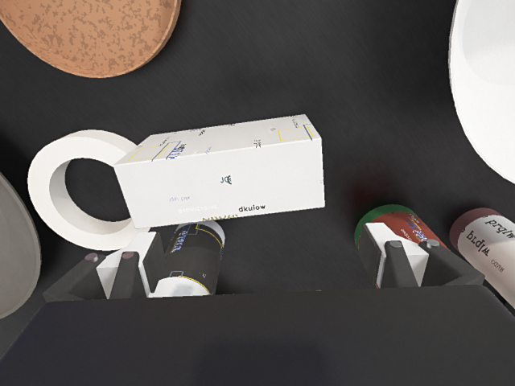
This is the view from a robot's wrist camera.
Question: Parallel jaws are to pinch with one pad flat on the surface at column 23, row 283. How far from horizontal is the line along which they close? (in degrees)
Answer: 61°

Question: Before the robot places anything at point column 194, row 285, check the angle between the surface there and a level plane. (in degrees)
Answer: 90°

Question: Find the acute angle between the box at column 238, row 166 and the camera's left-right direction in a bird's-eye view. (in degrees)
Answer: 8°

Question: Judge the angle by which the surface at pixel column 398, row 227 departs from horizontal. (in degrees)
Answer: 90°

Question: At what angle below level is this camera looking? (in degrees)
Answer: 65°

